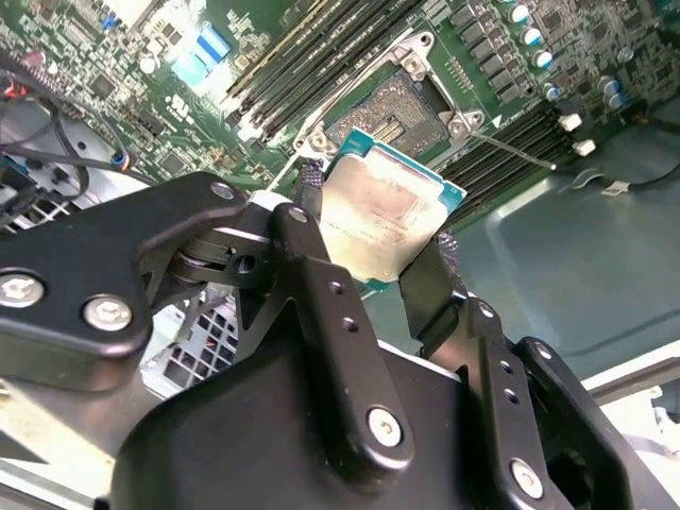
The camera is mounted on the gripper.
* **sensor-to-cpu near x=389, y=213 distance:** 14.3 cm.
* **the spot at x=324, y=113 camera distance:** 25.4 cm.
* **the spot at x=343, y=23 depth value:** 22.6 cm.
